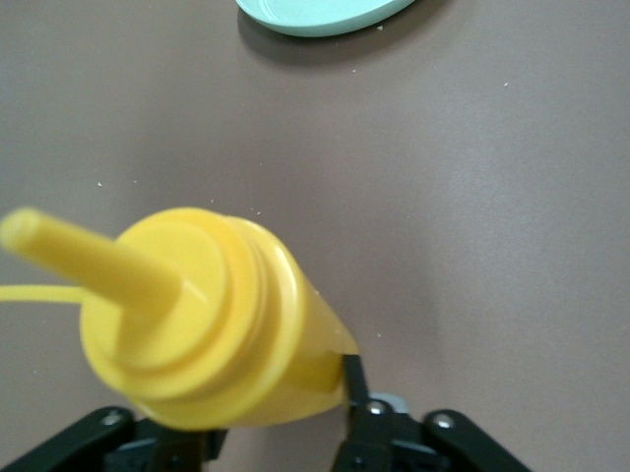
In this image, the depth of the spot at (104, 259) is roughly 65 mm.
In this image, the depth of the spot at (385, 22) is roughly 283 mm.
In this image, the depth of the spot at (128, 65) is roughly 367 mm.
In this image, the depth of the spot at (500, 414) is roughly 173 mm.
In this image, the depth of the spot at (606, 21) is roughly 229 mm.
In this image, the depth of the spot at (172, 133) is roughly 311 mm.
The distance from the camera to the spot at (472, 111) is 234 mm.
